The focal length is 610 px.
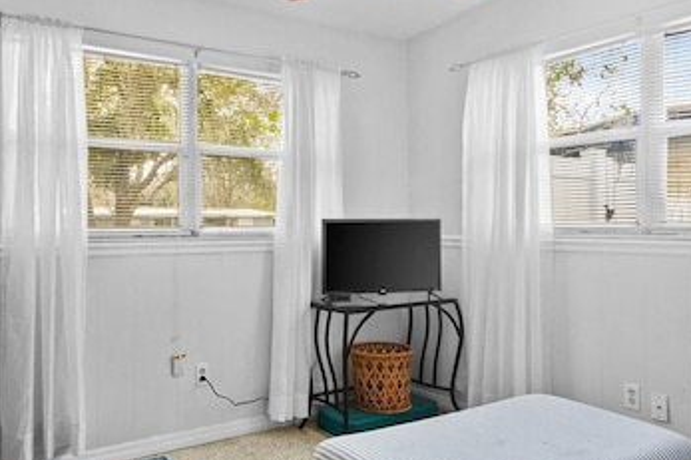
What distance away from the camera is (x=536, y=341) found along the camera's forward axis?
3.25 metres

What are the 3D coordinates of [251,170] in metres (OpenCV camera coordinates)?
(-0.57, -0.35, 3.59)

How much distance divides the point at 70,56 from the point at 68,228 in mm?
827

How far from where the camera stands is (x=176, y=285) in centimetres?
323

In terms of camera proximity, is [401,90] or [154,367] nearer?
[154,367]

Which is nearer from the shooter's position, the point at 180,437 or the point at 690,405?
the point at 690,405

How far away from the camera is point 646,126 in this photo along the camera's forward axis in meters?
2.98

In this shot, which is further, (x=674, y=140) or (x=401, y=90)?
(x=401, y=90)

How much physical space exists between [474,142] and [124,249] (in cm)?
205

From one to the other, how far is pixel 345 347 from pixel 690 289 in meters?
1.67

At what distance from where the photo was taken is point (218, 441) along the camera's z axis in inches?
131

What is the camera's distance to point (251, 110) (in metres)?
3.60

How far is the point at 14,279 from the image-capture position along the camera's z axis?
2644 millimetres

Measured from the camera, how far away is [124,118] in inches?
124

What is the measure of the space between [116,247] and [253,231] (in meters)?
0.82

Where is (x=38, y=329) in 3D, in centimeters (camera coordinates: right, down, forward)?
(-142, 46, 270)

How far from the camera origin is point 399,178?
4237 millimetres

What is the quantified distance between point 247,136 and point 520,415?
216cm

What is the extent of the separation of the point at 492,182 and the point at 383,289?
863 mm

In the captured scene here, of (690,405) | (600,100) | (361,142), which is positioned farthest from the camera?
(361,142)

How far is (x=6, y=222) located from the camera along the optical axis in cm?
266

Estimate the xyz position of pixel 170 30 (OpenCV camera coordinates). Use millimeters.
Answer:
(-958, -1078, 3255)

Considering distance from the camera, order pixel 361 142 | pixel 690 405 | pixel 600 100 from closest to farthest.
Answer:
1. pixel 690 405
2. pixel 600 100
3. pixel 361 142
